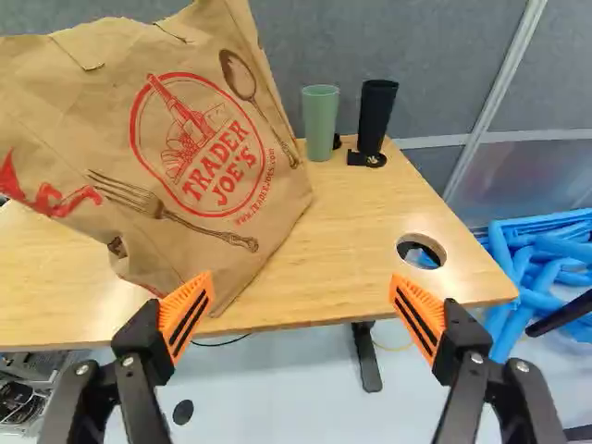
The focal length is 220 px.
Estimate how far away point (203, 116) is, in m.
0.295
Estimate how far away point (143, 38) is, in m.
0.227
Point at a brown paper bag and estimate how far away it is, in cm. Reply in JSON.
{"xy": [146, 139], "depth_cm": 23.8}
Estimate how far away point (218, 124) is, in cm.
31.2
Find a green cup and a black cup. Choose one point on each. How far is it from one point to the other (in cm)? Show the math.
Green cup: at (319, 97), depth ~ 52.5 cm
Black cup: at (379, 92), depth ~ 55.7 cm
Gap across the image ~ 15.8 cm
Depth gap = 55.7 - 52.5 = 3.2 cm
Distance = sqrt(gap across the image**2 + depth gap**2) = sqrt(15.8**2 + 3.2**2) = 16.1 cm
